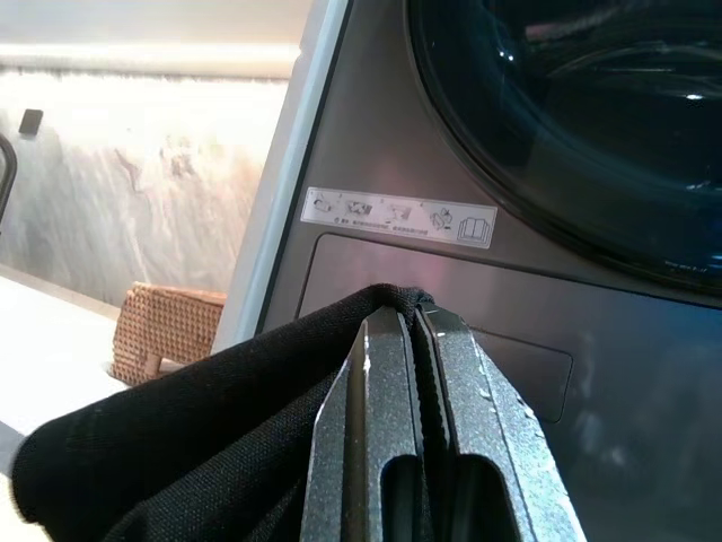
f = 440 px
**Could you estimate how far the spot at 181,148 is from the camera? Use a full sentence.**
In this image, the depth of the spot at 181,148 is roughly 1.193 m.

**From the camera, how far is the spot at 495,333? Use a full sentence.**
The range from the camera to the spot at 495,333 is 0.270 m.

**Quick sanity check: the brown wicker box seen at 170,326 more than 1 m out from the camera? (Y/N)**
N

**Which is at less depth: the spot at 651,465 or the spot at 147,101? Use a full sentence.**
Of the spot at 651,465 and the spot at 147,101, the shallower in depth is the spot at 651,465.

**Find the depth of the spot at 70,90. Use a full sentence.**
The picture puts the spot at 70,90 at a depth of 1.422 m.

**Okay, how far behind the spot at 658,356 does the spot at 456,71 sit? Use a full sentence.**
Along the optical axis, the spot at 456,71 is offset behind the spot at 658,356 by 0.065 m.

